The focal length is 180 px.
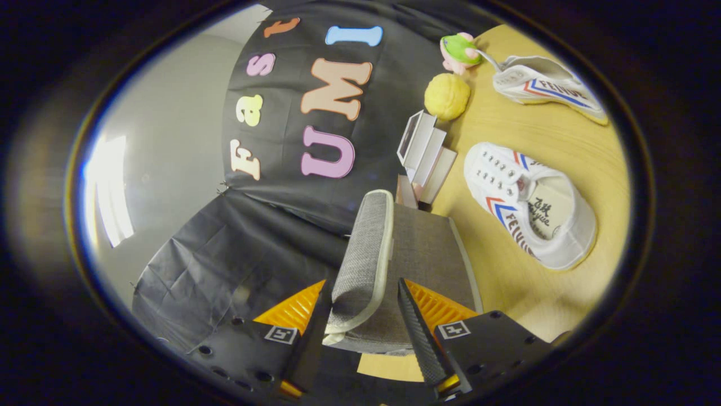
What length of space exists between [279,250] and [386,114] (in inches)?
41.45

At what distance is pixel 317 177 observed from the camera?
1114 millimetres

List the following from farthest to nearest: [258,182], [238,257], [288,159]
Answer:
[258,182]
[288,159]
[238,257]

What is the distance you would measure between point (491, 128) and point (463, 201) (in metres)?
0.186

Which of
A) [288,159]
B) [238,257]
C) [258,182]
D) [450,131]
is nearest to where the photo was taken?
[450,131]

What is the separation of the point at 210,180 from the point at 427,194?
1930 millimetres

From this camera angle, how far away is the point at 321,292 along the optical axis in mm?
122

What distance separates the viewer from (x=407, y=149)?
477 mm

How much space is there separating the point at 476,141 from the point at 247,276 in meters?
1.162

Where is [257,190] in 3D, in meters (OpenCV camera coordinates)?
(-0.849, -0.179, 1.273)

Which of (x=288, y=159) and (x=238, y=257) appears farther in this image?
(x=288, y=159)

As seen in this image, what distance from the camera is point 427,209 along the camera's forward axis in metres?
0.531

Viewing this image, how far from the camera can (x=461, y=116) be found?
1.358ft

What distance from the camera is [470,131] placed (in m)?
0.357

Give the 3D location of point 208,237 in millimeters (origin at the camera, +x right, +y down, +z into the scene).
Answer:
(-1052, 206, 888)

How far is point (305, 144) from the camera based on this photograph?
99.5 centimetres

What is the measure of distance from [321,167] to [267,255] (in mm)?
685

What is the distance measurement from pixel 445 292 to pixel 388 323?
0.093 meters

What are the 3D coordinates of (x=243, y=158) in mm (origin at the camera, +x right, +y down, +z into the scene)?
(-937, -450, 1137)

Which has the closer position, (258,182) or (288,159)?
(288,159)

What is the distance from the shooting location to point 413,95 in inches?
27.96

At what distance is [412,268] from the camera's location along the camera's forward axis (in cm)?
21.1

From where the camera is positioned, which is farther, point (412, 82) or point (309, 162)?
point (309, 162)
